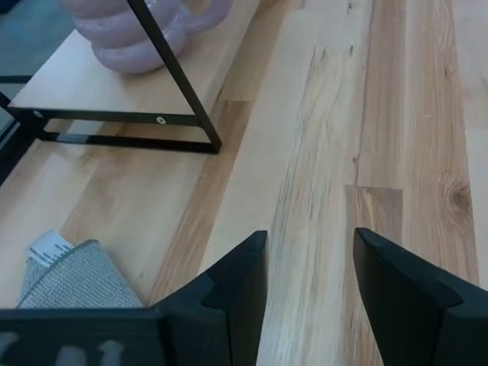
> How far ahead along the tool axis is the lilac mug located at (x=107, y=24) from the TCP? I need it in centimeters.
16.6 cm
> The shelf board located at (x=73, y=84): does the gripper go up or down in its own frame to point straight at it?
up
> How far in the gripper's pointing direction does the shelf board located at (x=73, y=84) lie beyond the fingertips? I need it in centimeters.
21.2 cm
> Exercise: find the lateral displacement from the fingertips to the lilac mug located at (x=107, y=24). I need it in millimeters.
left: 135 mm
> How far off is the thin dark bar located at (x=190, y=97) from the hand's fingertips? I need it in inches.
6.4 in
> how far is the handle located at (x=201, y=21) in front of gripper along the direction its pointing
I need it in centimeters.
20.0 cm
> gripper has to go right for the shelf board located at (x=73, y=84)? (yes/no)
no
